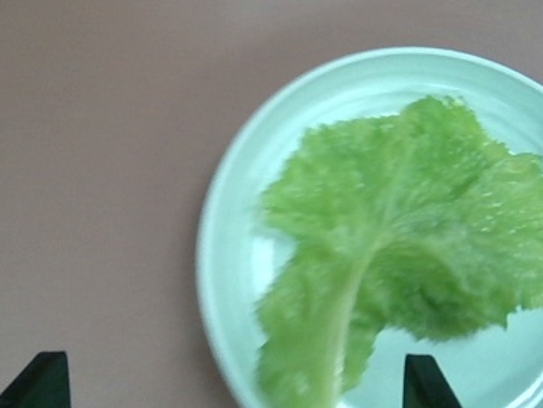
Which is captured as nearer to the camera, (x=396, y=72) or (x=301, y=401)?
(x=301, y=401)

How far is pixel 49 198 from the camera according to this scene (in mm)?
267

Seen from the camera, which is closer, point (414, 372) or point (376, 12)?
point (414, 372)

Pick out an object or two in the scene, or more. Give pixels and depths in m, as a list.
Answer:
- leaf (407, 239): 0.247 m

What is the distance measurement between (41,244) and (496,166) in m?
0.21

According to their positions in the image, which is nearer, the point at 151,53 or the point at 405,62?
the point at 405,62

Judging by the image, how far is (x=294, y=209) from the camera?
10.02 inches

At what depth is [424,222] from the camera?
250 mm

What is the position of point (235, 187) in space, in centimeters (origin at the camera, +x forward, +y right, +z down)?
(24.7, -1.6, -0.8)

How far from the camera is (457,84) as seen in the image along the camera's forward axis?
274 millimetres

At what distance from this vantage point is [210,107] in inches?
11.12

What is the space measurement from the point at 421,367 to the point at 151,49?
0.21 meters

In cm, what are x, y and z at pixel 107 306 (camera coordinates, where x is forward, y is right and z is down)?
(25.5, -7.3, 4.5)

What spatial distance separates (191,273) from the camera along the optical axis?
10.28 inches

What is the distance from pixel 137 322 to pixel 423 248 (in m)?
0.13

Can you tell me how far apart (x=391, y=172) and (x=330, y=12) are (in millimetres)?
100

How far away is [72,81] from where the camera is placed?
0.926 ft

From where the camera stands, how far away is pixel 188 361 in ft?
0.82
